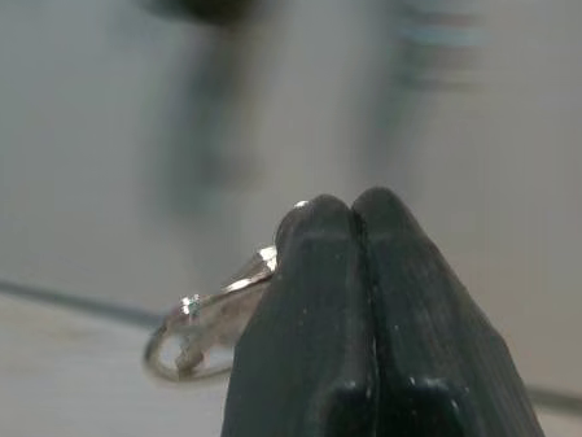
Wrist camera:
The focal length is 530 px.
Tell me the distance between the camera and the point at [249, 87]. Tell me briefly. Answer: About 7.1 inches from the camera.
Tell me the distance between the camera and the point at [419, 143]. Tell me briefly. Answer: About 6.4 inches from the camera.
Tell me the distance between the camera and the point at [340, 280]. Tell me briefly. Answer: About 2.7 inches from the camera.
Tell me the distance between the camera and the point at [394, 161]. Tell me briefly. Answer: About 6.6 inches from the camera.
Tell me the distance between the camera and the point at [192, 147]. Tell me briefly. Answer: About 7.8 inches from the camera.
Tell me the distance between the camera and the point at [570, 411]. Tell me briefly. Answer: About 7.1 inches from the camera.
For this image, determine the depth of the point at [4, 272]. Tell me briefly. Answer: About 10.6 inches.
